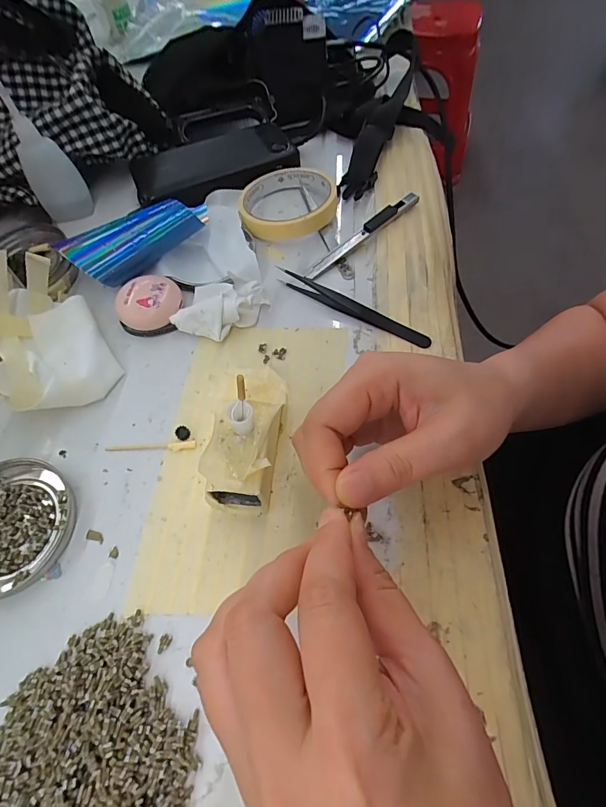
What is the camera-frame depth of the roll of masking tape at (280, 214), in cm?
36.5
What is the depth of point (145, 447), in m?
0.259
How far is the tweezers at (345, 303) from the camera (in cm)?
30.6
